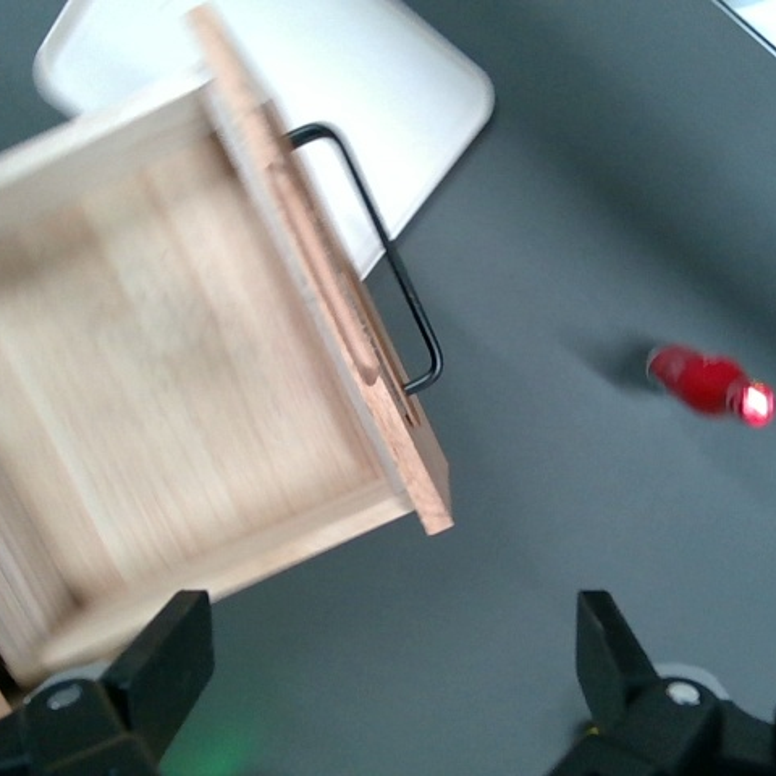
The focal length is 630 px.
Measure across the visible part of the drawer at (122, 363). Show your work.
Actual size ≈ 29.5 cm
Opposite edges: (16, 148), (234, 589)
Size in the image = √((234 − 16)² + (589 − 148)²) = 492 px
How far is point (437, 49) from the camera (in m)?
0.592
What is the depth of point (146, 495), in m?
0.452
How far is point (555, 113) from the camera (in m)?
0.599
